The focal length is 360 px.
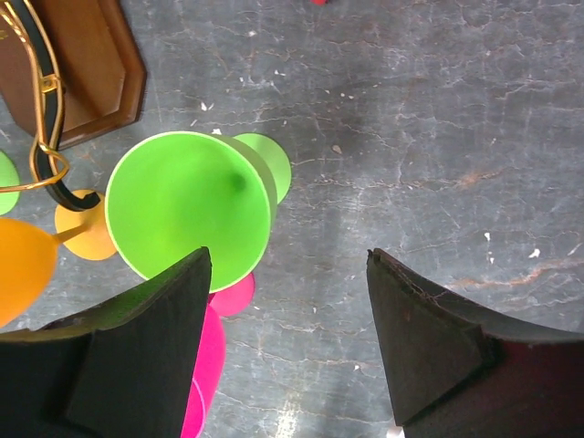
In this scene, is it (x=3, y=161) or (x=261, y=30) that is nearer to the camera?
(x=261, y=30)

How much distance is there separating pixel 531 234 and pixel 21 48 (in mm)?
484

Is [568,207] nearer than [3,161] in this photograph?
Yes

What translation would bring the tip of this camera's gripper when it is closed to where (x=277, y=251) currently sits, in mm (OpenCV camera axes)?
(-12, 14, 201)

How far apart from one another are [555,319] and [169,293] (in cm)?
38.6

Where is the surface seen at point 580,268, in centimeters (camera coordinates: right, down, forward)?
(26.8, 4.5, 32.7)

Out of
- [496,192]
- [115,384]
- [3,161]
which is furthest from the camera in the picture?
[3,161]

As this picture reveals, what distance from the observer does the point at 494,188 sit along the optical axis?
317 mm

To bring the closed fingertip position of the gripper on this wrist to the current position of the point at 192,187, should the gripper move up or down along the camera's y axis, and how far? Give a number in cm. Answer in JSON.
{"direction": "up", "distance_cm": 3.7}

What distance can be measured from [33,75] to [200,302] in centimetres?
28.1

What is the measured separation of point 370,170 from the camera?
32.3cm

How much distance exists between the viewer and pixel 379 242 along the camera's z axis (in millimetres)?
339

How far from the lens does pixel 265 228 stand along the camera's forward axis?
17.8 centimetres

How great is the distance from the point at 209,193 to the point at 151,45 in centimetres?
17.6

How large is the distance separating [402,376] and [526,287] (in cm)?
30.3

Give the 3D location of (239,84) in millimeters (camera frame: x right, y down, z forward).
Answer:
(-46, -120, 315)

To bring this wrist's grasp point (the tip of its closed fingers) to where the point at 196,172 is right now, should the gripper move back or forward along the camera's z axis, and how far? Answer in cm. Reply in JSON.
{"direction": "forward", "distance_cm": 7.2}

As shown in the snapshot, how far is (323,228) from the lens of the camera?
0.341 metres

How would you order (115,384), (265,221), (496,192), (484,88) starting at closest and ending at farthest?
(115,384) < (265,221) < (484,88) < (496,192)

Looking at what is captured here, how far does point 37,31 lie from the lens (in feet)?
0.965

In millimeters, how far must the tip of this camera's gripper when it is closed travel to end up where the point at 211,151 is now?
88

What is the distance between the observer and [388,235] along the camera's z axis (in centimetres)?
33.7

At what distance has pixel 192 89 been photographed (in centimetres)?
32.0

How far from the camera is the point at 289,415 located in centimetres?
39.8

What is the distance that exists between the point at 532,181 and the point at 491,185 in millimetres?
35

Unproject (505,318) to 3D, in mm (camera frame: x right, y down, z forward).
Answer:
(49, 23, 80)
